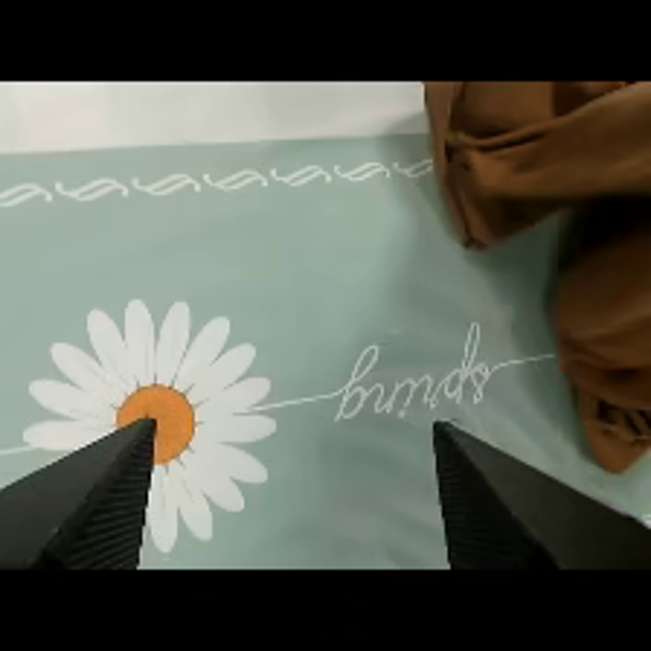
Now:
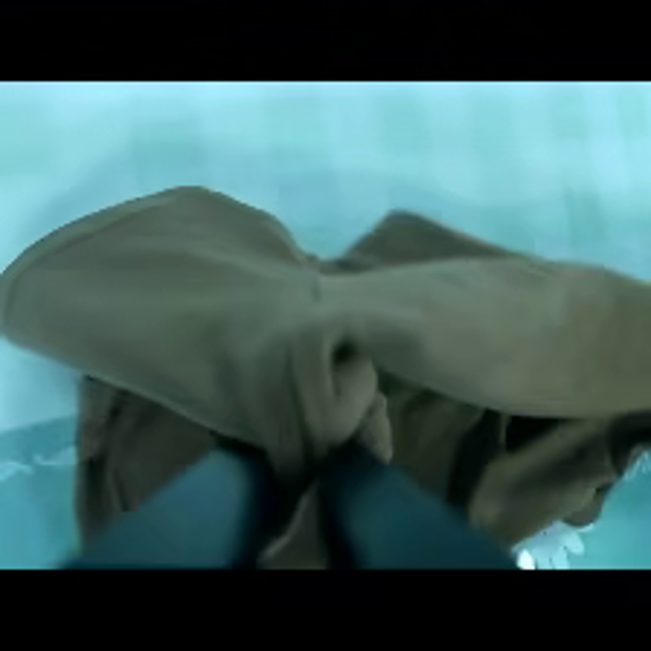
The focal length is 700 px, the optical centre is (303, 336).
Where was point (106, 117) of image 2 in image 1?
out of view
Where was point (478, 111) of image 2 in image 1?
out of view
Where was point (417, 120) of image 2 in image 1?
out of view
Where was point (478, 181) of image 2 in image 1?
out of view
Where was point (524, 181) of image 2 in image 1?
out of view
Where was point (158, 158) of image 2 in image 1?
out of view
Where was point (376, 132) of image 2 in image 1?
out of view
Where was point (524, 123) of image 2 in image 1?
out of view
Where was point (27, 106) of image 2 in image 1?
out of view
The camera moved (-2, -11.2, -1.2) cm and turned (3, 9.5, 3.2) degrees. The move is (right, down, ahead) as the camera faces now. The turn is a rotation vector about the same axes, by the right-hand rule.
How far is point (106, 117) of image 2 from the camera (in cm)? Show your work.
Match in image 1: out of view, so can't triangulate
Depth by eye ≈ 34.7 cm
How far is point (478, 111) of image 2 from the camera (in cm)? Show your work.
Match in image 1: out of view, so can't triangulate
Depth by eye ≈ 47.5 cm
